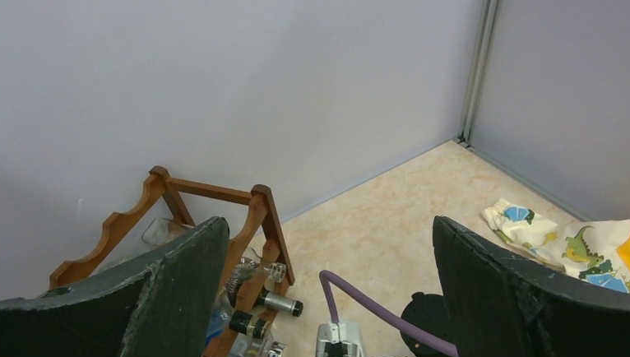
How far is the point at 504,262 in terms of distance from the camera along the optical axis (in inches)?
3.60

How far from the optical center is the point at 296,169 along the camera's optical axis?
81.8 cm

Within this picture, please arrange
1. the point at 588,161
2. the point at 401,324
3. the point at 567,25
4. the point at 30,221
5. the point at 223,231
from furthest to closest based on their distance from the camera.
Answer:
the point at 588,161 → the point at 567,25 → the point at 30,221 → the point at 401,324 → the point at 223,231

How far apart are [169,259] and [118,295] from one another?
23 mm

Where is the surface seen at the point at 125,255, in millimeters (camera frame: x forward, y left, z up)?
(616, 323, -131)

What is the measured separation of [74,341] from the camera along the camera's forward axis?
0.062 meters

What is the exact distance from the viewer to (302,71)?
69.2 centimetres

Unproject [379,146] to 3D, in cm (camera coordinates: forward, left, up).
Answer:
(91.7, -16.8, 8.4)

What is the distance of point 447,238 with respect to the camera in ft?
0.415

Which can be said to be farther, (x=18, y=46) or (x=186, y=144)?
(x=186, y=144)

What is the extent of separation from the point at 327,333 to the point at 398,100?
64.1 centimetres

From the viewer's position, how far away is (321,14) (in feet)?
2.118

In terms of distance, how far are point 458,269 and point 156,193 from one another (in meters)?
0.601

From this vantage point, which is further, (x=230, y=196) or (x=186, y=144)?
(x=186, y=144)

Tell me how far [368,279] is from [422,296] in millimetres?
399

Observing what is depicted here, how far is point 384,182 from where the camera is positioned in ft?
3.068

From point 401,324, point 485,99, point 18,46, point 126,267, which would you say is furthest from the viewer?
point 485,99

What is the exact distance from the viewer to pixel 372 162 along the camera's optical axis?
3.081 feet

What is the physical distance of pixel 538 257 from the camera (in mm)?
671

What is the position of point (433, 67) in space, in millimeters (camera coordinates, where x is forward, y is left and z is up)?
(859, -290, 272)

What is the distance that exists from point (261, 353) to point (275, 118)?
42.7 centimetres

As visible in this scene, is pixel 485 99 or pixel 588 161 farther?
pixel 485 99

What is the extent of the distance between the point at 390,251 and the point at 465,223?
194 mm
